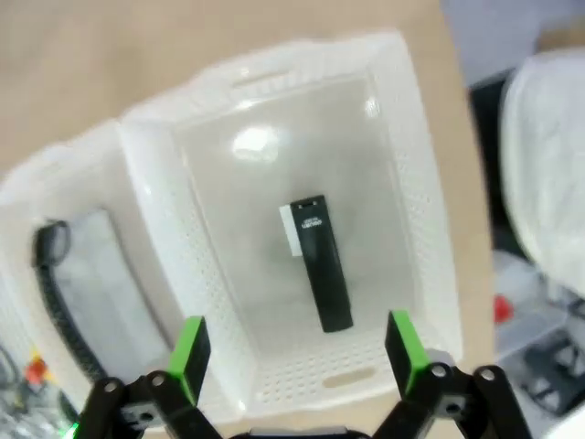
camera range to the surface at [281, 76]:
24.9 cm
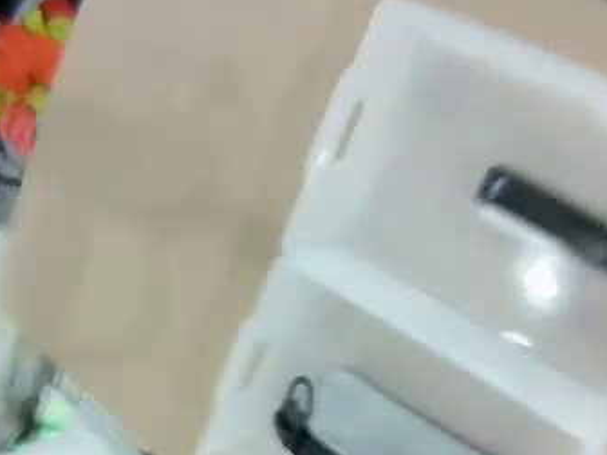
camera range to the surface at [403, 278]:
54.0 cm
